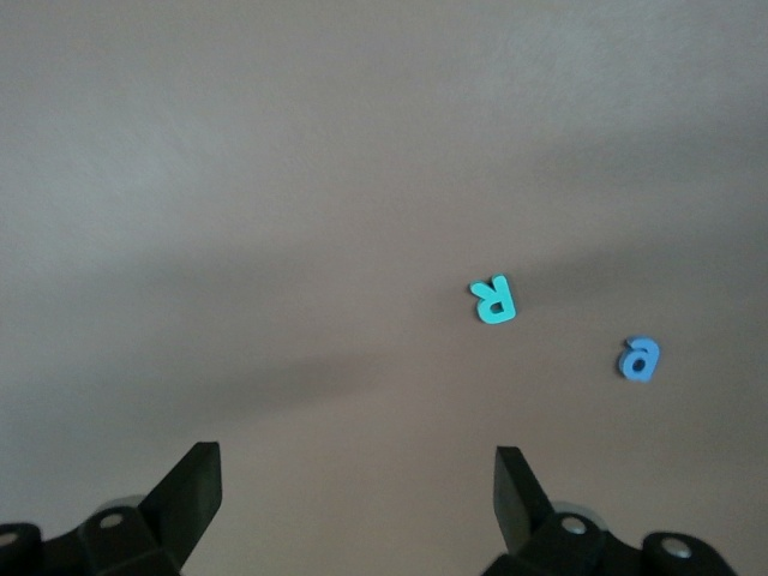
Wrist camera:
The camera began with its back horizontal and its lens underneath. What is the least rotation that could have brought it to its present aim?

15°

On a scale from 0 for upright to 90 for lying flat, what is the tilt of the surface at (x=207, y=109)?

90°

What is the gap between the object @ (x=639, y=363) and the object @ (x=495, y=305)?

8.8 cm

